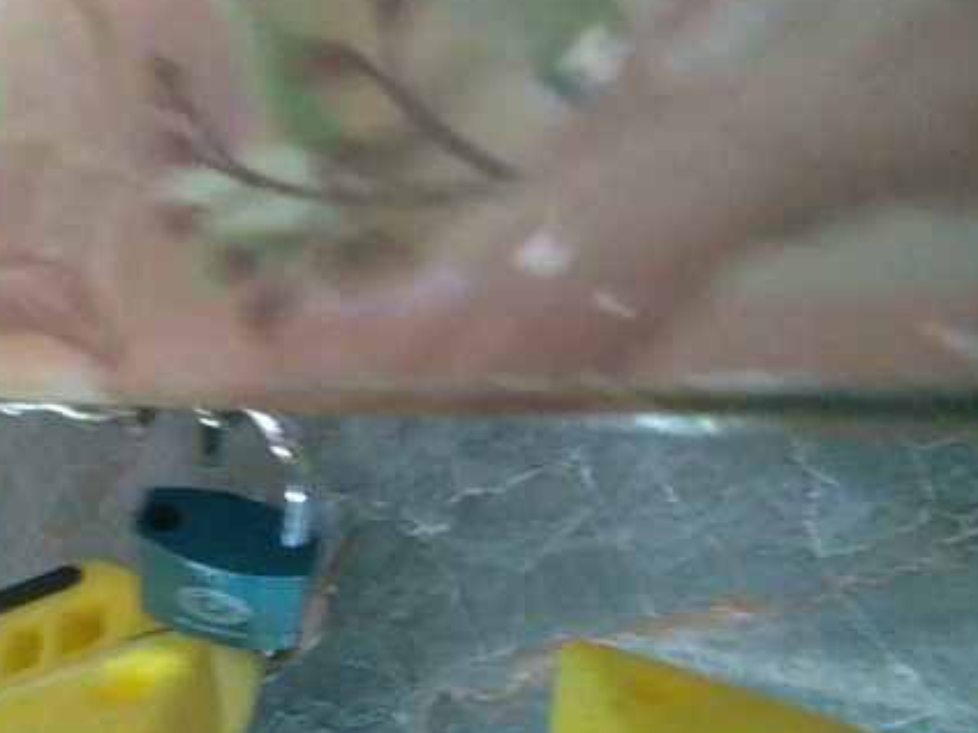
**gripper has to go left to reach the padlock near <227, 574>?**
yes

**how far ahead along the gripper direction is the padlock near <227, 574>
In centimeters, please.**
3.2

